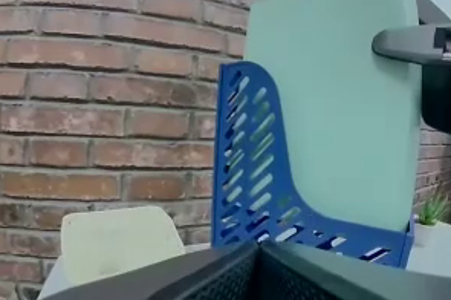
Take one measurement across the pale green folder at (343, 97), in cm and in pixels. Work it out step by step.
True size ~ 15.3 cm
Edges: (279, 101), (420, 93)
Size in pixels = sqrt((420 - 279)**2 + (101 - 93)**2) = 141 px
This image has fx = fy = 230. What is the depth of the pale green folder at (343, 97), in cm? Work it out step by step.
Distance = focal length * true size / size in pixels = 230 * 15.3 / 141 = 25.0 cm
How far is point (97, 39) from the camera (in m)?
0.347
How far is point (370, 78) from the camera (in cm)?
22.0
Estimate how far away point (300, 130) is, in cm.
25.7
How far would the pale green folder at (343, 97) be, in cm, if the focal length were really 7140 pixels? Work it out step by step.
Distance = focal length * true size / size in pixels = 7140 * 15.3 / 141 = 774.8 cm
